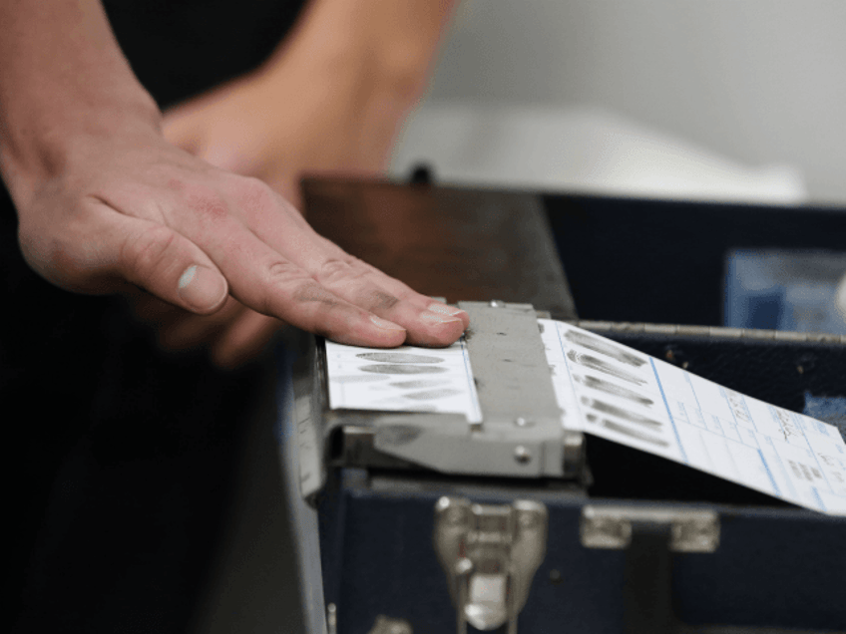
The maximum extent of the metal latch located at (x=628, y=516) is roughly 47 millimeters.
